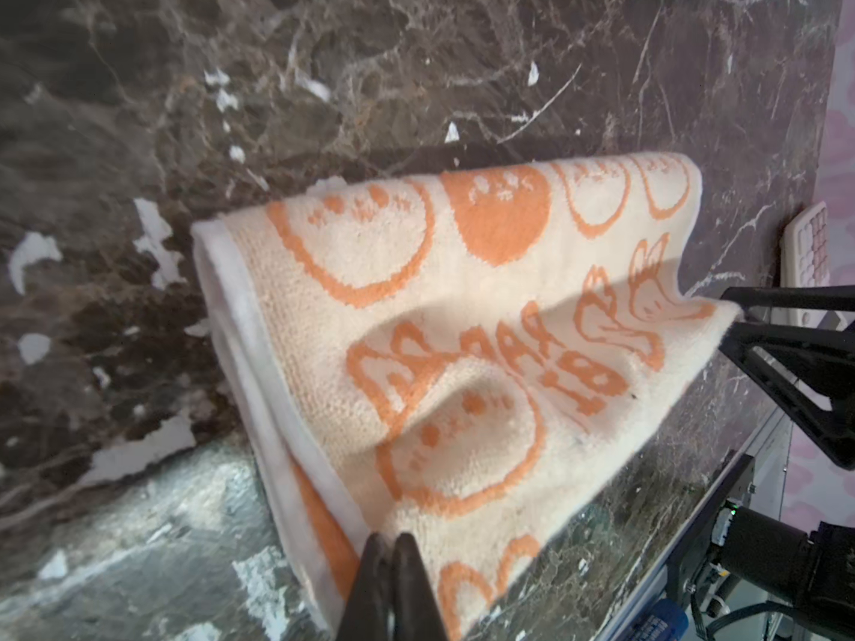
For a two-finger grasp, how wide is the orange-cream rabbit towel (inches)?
Roughly 4.6 inches.
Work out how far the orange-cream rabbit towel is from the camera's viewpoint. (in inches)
Roughly 5.5 inches.
